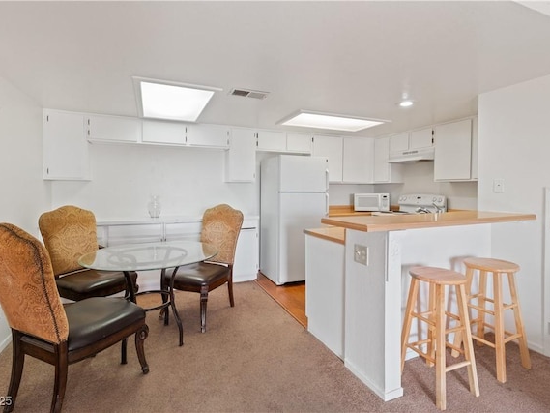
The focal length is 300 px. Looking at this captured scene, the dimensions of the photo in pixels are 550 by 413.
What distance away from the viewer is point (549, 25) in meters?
1.60

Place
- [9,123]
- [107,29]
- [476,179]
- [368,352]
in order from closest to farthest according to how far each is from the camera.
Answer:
[107,29], [368,352], [9,123], [476,179]

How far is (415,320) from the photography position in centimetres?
221

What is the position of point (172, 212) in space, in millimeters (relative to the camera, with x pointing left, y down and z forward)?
(1382, 77, 3954)

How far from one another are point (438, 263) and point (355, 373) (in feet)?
3.29

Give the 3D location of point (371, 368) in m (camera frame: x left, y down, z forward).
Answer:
(-0.59, 0.98, 1.83)

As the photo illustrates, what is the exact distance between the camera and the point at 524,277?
238 centimetres

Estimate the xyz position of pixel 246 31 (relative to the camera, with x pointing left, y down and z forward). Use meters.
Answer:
(0.16, -0.94, 1.60)

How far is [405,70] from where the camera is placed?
2149 millimetres

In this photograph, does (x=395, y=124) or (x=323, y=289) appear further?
(x=395, y=124)

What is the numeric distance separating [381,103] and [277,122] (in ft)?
4.07

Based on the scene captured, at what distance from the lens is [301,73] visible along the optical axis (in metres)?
2.17

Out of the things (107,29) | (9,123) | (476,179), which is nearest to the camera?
(107,29)

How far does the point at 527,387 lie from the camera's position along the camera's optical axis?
187 cm

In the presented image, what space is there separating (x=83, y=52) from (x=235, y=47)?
0.96 metres

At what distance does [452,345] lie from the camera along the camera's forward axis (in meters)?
2.05

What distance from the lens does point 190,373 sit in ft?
6.45

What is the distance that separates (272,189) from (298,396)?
8.47ft

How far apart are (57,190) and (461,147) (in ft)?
15.5

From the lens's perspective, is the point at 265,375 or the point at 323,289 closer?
the point at 265,375

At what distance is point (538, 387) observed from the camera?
1.88 meters

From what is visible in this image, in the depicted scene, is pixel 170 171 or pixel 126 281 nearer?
pixel 126 281

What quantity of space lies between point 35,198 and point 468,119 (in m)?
4.64
